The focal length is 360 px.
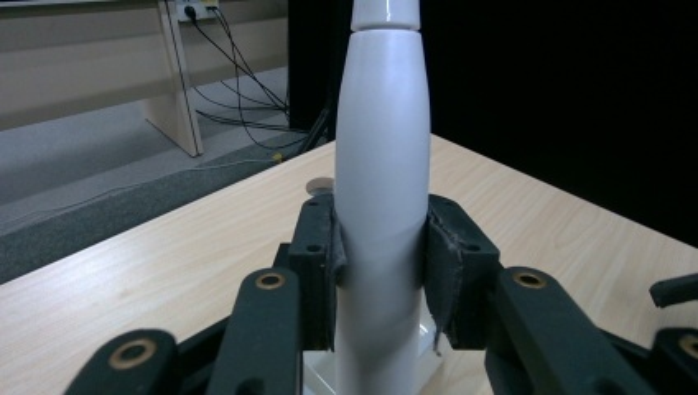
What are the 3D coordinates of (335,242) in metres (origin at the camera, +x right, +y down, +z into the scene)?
(-0.003, 0.011, 0.087)

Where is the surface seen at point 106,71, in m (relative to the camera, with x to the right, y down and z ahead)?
(-0.855, -0.445, 1.253)

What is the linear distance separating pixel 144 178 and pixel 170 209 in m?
0.265

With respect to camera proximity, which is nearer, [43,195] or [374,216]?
[374,216]

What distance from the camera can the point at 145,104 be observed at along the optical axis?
5.962ft

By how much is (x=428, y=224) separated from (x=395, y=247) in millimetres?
11

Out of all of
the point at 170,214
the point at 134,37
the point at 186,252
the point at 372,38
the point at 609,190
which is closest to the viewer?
the point at 372,38

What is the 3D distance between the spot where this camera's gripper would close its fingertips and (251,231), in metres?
0.313

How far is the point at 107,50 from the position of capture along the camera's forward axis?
4.026ft

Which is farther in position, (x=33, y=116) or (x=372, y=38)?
(x=33, y=116)

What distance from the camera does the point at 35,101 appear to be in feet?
3.795

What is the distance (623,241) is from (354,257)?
1.551ft

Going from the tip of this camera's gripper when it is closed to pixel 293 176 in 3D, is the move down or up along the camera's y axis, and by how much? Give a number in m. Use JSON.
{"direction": "up", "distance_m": 0.034}

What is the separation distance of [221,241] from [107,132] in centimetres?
181.4

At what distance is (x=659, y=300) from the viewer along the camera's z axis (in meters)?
0.312

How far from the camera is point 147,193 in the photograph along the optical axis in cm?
143.5

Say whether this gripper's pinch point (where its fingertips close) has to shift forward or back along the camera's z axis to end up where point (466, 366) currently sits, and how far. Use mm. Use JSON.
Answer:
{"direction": "forward", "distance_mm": 180}

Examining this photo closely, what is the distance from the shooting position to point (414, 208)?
8.9 centimetres

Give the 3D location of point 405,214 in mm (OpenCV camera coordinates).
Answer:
(14, 4, 88)

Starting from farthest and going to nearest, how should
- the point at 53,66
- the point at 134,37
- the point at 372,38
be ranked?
the point at 134,37
the point at 53,66
the point at 372,38

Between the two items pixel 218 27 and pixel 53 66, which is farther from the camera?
pixel 218 27

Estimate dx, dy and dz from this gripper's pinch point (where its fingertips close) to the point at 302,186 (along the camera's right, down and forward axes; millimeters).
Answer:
(-71, -20, 362)

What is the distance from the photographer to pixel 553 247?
16.10 inches

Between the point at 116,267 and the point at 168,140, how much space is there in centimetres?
161.1

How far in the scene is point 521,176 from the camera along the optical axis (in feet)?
1.712

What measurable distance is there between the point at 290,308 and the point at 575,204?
1.713 ft

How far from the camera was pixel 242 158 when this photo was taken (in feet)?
5.516
